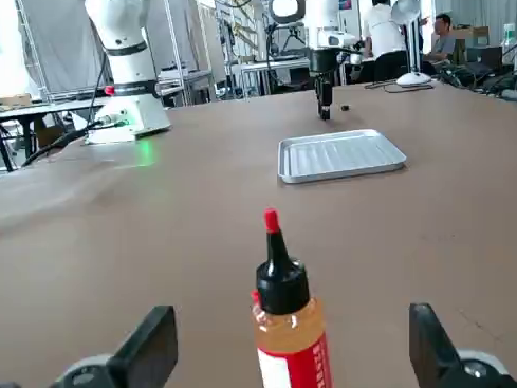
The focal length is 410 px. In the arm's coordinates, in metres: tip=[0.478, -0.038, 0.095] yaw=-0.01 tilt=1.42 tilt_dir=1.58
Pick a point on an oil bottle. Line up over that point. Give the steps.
Oil bottle: pixel (289, 332)
Going straight down, the gripper lands: below the picture
Offset right in the picture ≈ -0.006 m
Offset up in the picture ≈ 0.013 m
Picture right, in the arm's axes = (cos(yaw), sin(yaw)) = (cos(-0.01), sin(-0.01)) = (1.000, -0.010)
Picture up, in the arm's axes = (-sin(yaw), cos(yaw)) = (0.010, 1.000)
Move = offset right × picture right + offset up × picture up = -0.006 × (1.000, -0.010) + 0.013 × (0.010, 1.000) = (-0.006, 0.013) m
New position = tip + move = (0.478, -0.038) + (-0.006, 0.013) = (0.472, -0.025) m
Distance to move = √((-0.006)² + 0.013²) = 0.014 m
Lined up already (within 0.02 m)? 0.014 < 0.02, so yes
